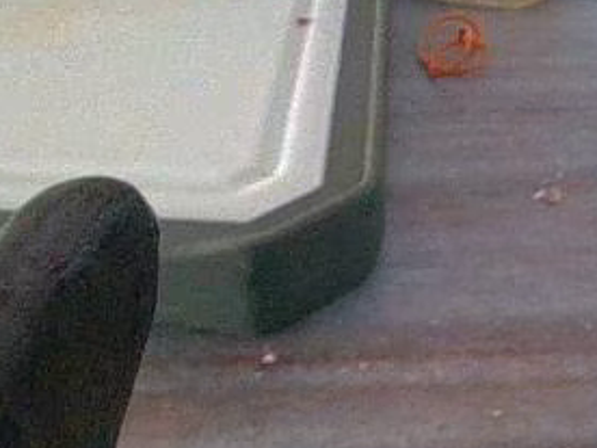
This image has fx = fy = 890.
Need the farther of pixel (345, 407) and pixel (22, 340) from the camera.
Pixel (345, 407).
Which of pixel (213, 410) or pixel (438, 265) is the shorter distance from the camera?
Pixel (213, 410).
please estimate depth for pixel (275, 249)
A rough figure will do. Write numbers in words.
Fifteen centimetres.
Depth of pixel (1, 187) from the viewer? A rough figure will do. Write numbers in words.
Sixteen centimetres.
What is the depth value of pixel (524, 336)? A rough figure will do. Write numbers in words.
Sixteen centimetres.
